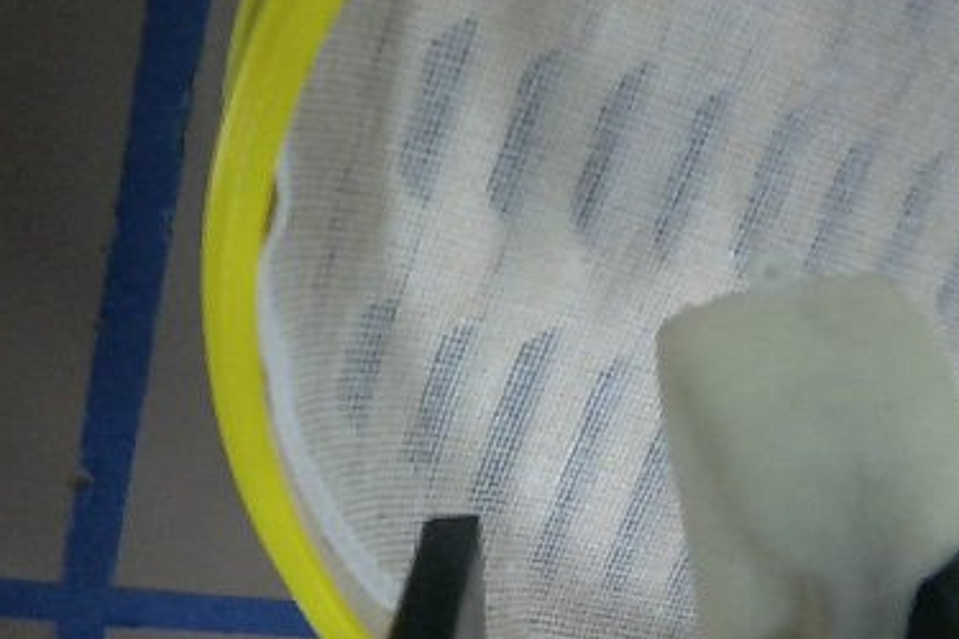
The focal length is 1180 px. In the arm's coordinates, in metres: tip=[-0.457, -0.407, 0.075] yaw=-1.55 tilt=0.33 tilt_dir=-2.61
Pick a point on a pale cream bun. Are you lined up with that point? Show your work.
Pale cream bun: pixel (817, 469)
Spot straight below the gripper: (684, 579)
Offset right in the picture ≈ 0.014 m
Offset up in the picture ≈ 0.025 m
Picture right, in the arm's axes = (cos(yaw), sin(yaw)) = (cos(-1.55), sin(-1.55)) = (0.021, -1.000)
Picture up, in the arm's axes = (-sin(yaw), cos(yaw)) = (1.000, 0.021)
Move = offset right * picture right + offset up * picture up = 0.014 * (0.021, -1.000) + 0.025 * (1.000, 0.021) = (0.025, -0.013) m
Goal = tip + move = (-0.457, -0.407) + (0.025, -0.013) = (-0.432, -0.420) m
Distance to move = sqrt(0.025^2 + (-0.013)^2) = 0.028 m
Lined up (within 0.02 m)? 0.028 >= 0.02, so no
